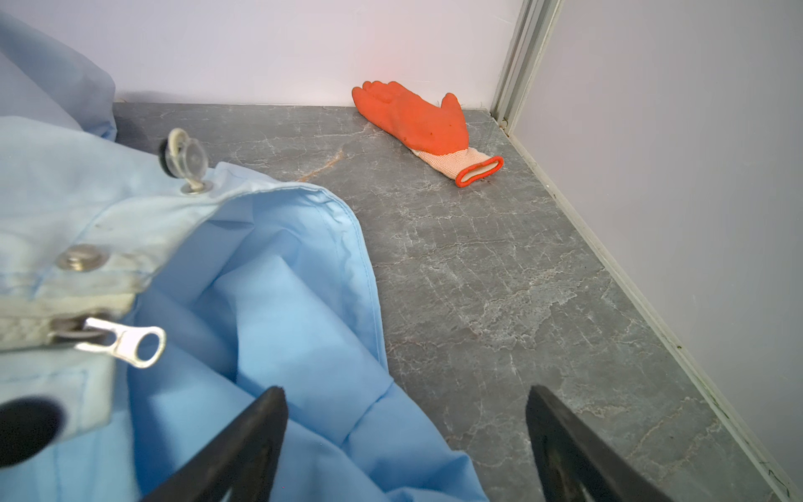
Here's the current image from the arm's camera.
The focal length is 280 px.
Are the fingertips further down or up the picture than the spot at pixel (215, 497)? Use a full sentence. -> The fingertips are further up in the picture.
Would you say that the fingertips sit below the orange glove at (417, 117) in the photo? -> Yes.
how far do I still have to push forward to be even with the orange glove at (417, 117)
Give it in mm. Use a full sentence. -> Ignoring sideways offset, the orange glove at (417, 117) is ahead of the fingertips along the approach axis by 298 mm.
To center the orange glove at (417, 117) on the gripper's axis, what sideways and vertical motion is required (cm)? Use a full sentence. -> The sideways and vertical offset from the gripper's axis to the orange glove at (417, 117) is 1.8 cm to the right and 6.0 cm up.
